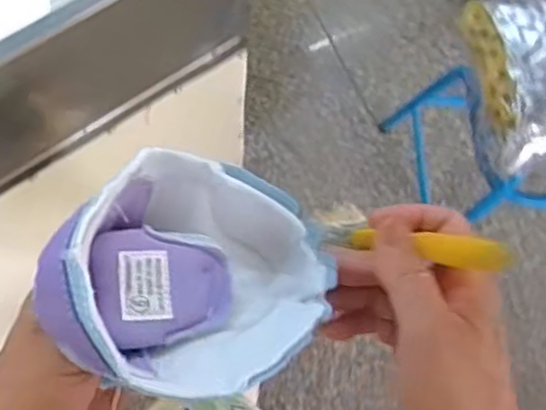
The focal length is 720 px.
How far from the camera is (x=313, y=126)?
163.1 centimetres

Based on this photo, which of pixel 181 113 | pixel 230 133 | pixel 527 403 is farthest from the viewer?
pixel 527 403

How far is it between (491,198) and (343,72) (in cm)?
70.2

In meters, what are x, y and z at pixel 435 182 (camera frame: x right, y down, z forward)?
(0.371, -0.051, 1.642)

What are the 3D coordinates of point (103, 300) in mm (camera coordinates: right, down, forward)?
(-79, 45, 333)

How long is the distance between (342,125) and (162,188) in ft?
4.244

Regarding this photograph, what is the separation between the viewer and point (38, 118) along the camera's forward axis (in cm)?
100.3

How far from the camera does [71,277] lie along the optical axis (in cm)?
30.6

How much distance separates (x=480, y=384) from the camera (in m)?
0.328

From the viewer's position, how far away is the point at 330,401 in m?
1.437

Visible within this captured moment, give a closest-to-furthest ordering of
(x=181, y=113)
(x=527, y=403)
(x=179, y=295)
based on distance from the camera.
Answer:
1. (x=179, y=295)
2. (x=181, y=113)
3. (x=527, y=403)

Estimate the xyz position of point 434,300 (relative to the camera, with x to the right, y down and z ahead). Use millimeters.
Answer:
(75, 45, 338)

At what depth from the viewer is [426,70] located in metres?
1.733

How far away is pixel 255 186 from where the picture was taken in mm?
362

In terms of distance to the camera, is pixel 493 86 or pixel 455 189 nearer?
pixel 493 86

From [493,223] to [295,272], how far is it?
130.0cm

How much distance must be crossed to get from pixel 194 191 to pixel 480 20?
0.732m

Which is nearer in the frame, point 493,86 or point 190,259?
point 190,259

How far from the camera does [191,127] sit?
35.71 inches

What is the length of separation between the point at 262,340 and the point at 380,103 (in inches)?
57.16

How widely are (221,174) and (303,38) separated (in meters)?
1.389

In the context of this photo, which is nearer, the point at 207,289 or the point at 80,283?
the point at 80,283

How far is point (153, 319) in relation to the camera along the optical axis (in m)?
0.338
